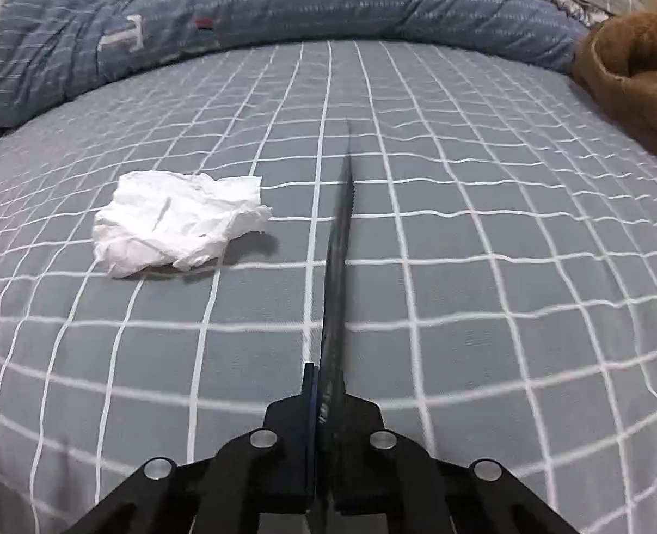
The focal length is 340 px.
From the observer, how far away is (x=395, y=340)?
144 mm

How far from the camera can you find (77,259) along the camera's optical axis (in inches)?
7.52

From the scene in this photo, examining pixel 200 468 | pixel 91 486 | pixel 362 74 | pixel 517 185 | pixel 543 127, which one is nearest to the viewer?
pixel 200 468

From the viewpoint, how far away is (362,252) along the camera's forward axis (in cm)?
18.0

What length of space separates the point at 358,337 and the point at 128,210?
0.478 ft

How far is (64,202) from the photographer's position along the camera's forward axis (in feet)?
0.814

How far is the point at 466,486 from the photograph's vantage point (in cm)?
6.0

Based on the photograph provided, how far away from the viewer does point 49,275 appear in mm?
182

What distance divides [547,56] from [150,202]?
766 millimetres

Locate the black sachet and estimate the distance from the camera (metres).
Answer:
[337,275], 0.164 metres

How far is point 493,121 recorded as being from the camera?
307mm

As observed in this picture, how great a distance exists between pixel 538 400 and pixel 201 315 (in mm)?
163

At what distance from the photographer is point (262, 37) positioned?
54.4cm

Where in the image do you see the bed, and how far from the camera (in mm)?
[507, 318], 146 mm

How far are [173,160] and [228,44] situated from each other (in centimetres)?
45.8

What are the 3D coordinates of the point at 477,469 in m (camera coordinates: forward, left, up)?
(0.060, -0.034, -0.045)

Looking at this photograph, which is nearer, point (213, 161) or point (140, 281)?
point (140, 281)

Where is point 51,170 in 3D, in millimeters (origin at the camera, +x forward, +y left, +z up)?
(314, 358, 135)

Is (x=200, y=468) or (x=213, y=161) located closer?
(x=200, y=468)
